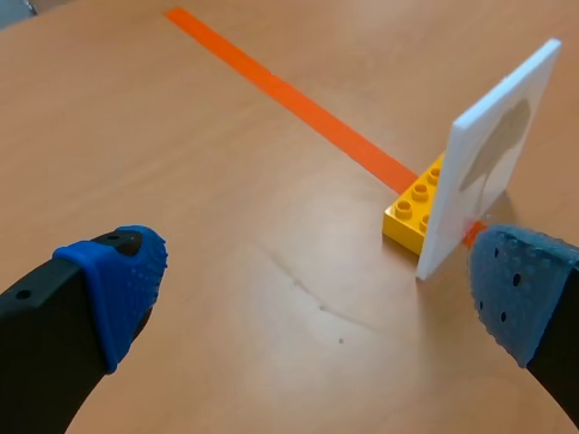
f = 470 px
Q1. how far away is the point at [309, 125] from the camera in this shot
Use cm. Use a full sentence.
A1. The point at [309, 125] is at a depth of 33.5 cm.

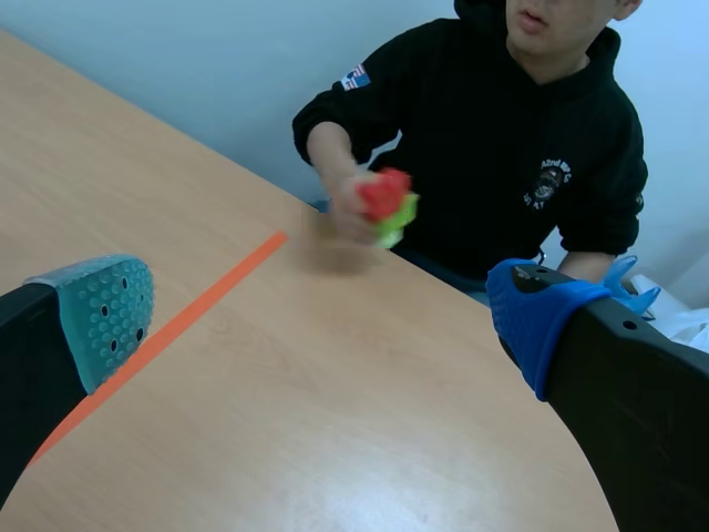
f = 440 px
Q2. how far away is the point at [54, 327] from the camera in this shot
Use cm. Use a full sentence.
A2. The point at [54, 327] is at a depth of 8.3 cm.

